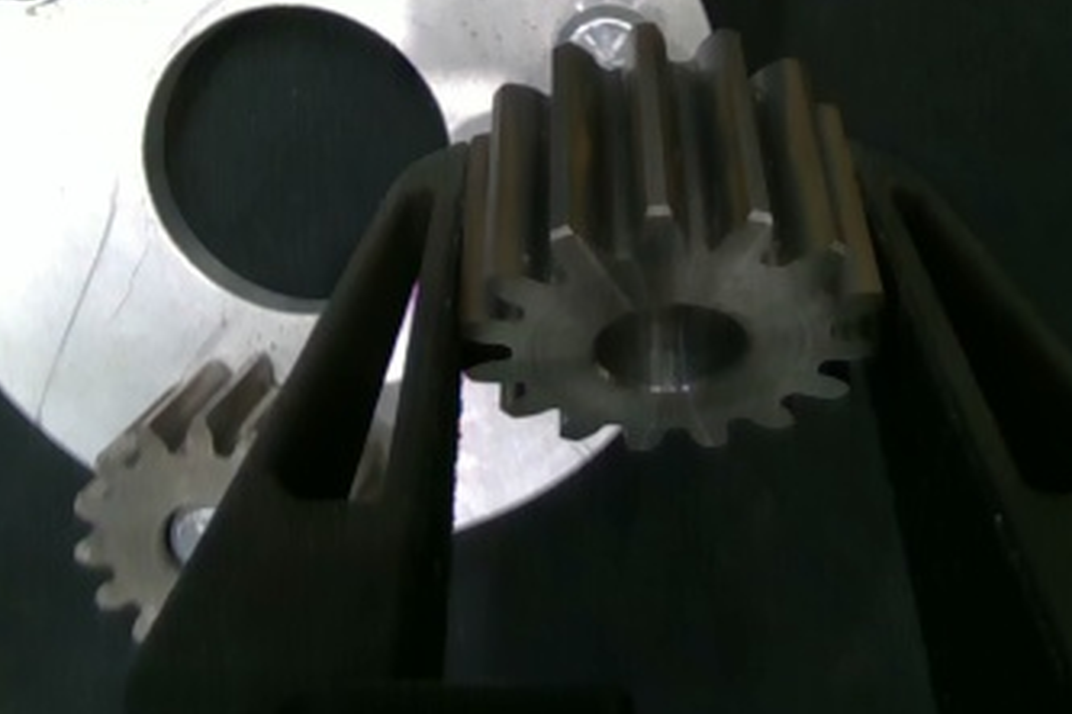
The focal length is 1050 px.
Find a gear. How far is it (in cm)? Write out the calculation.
Pixel: (674, 287)
Endpoints: (468, 236), (867, 236)
Apparent size = 867 - 468 = 399 px
Actual size ≈ 3.7 cm
Depth = focal length * actual size / apparent size = 1050 * 3.7 / 399 = 9.7 cm
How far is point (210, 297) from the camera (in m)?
0.178
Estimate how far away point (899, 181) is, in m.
0.105
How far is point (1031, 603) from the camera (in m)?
0.068
